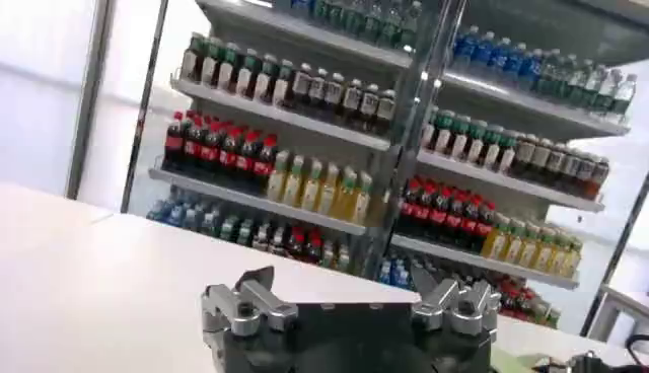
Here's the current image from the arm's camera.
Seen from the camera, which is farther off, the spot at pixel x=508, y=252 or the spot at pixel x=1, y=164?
Given the spot at pixel x=508, y=252 and the spot at pixel x=1, y=164, the farther one from the lens is the spot at pixel x=1, y=164.
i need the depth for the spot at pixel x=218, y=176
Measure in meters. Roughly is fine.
From the viewpoint of this photo, the spot at pixel x=218, y=176 is 1.4 m away.
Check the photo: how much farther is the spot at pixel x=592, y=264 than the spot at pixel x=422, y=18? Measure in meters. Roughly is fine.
Seen from the camera, the spot at pixel x=592, y=264 lies further off than the spot at pixel x=422, y=18 by about 0.7 m.
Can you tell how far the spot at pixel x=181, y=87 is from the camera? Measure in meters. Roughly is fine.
The spot at pixel x=181, y=87 lies at roughly 1.3 m from the camera.
